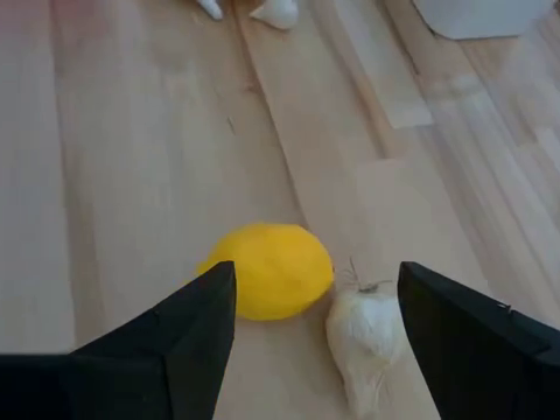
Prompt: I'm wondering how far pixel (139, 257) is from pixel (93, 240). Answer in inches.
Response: about 1 inch

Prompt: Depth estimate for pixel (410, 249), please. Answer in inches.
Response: about 10 inches

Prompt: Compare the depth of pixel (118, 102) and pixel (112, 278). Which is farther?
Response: pixel (118, 102)

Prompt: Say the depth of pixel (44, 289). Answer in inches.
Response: about 8 inches

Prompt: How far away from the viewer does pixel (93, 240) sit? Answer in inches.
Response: about 8 inches

